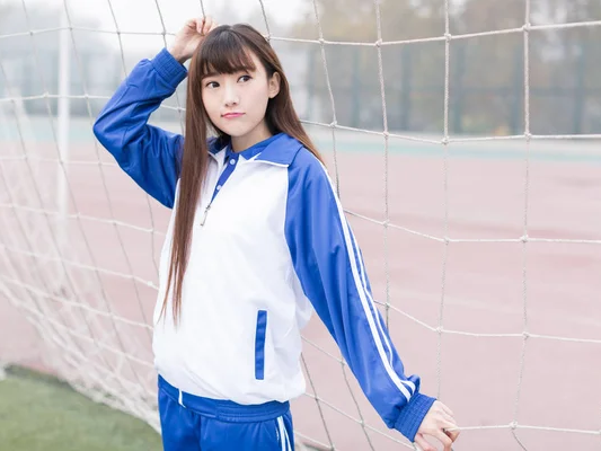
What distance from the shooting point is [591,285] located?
527cm

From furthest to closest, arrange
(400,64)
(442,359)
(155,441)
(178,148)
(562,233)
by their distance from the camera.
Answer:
(400,64) → (562,233) → (442,359) → (155,441) → (178,148)

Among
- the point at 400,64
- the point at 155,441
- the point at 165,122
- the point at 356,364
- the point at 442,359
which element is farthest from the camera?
the point at 400,64

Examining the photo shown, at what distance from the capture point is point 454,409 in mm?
2814

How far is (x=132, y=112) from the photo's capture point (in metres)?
1.51

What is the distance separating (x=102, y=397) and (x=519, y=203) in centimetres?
738

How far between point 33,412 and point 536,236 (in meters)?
5.41

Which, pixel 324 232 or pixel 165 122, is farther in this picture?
pixel 165 122

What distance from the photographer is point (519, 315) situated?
4.32 metres

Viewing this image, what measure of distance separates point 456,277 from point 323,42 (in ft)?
12.4

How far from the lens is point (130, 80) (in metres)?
1.53

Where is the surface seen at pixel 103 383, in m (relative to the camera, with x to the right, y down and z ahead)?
(-0.58, 0.47, 2.65)

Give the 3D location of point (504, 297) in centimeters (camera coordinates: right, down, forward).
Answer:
(107, 38, 476)

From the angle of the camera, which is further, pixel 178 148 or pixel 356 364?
pixel 178 148

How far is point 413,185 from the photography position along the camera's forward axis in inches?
430

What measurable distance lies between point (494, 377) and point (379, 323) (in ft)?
6.74

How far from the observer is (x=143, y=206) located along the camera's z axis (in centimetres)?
825

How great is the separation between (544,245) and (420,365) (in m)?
3.65

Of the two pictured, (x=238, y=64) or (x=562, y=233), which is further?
(x=562, y=233)

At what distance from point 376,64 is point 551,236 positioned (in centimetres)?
996

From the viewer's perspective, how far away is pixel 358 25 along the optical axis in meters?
21.1

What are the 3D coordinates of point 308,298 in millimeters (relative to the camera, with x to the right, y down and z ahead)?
(12, 109, 1358)

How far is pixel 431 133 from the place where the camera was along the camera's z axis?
1669cm
